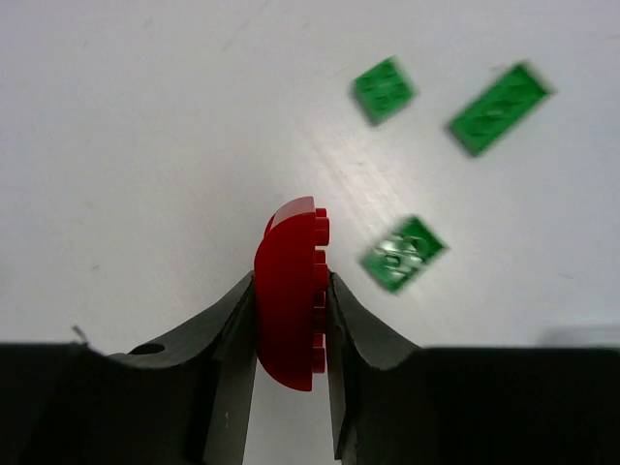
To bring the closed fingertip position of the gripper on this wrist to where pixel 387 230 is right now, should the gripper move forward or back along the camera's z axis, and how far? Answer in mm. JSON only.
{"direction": "forward", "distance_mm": 114}

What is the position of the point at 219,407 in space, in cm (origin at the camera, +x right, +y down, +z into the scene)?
(-1.7, 3.3, 7.3)

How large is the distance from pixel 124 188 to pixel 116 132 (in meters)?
0.042

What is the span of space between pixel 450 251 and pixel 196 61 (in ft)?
0.739

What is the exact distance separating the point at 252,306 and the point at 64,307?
0.784 ft

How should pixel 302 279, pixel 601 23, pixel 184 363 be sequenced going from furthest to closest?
pixel 601 23, pixel 302 279, pixel 184 363

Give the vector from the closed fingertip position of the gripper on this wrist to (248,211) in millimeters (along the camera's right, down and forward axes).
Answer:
(-38, -35, 121)

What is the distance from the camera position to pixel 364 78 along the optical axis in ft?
0.801

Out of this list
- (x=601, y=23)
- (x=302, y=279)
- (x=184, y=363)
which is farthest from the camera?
(x=601, y=23)

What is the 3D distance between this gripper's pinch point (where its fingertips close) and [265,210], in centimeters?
12.8

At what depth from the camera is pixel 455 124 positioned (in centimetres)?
24.9

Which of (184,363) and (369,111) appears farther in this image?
(369,111)

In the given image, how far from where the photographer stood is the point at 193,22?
271 millimetres

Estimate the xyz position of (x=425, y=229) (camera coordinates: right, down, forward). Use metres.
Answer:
(0.073, -0.006, 0.240)

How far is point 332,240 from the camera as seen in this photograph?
0.266 metres

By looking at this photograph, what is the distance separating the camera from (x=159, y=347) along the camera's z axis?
7.6cm

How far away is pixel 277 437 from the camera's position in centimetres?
27.3

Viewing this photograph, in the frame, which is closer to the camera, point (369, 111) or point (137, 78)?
point (369, 111)

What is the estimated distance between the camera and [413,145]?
261 millimetres

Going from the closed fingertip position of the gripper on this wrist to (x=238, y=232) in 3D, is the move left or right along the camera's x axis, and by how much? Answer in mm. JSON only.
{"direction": "left", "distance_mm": 45}

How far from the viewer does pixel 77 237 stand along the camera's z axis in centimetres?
28.2

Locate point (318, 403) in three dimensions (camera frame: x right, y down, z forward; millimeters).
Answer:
(6, 118, 270)

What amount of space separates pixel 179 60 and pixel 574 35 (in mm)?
272

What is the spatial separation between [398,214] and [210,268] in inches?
5.46

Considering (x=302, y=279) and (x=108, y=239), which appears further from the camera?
(x=108, y=239)

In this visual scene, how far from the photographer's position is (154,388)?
4.7 centimetres

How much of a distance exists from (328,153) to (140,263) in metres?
0.158
